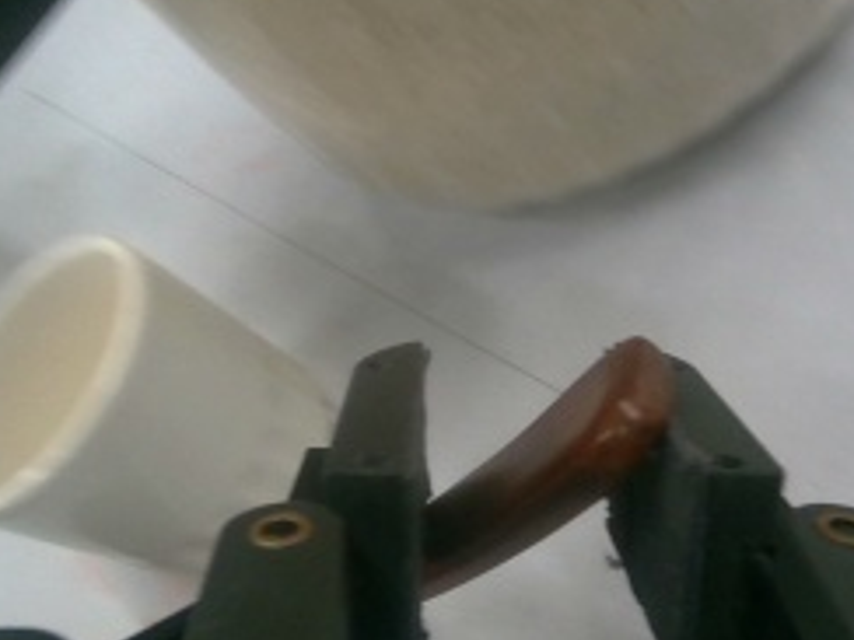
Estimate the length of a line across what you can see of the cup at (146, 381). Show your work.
Real span ≈ 5.7 cm
Endpoints: (43, 536), (203, 297)
Apparent span = √((203 - 43)² + (536 - 297)²) = 288 px
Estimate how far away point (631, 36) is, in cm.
13.2
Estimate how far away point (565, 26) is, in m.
0.128
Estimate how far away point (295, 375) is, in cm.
18.8
